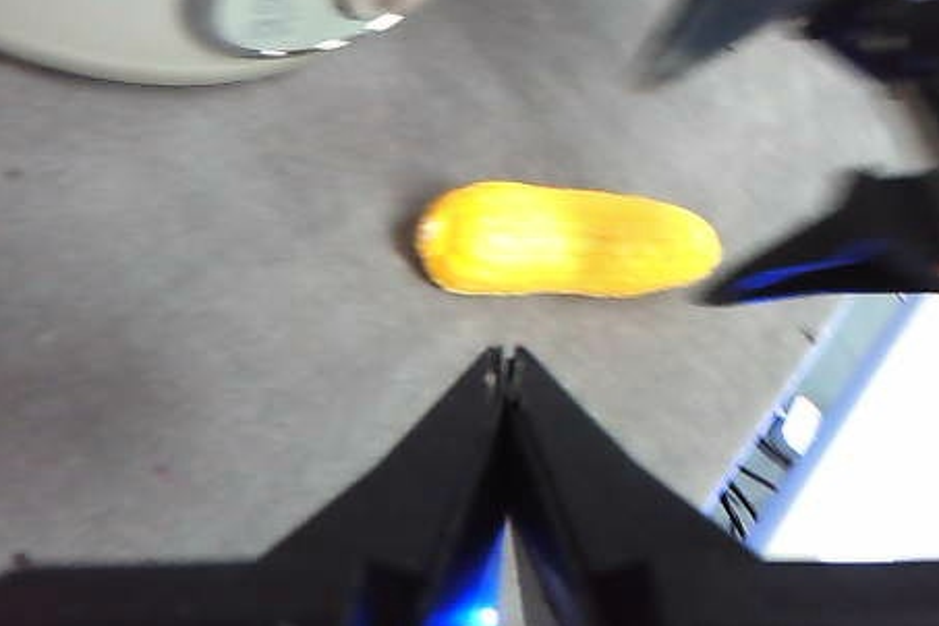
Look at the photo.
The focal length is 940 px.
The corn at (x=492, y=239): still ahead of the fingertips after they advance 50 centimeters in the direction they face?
no
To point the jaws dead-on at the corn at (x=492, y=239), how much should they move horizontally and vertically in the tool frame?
left by 0.5 centimeters, then down by 6.8 centimeters
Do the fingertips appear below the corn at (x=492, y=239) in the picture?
yes
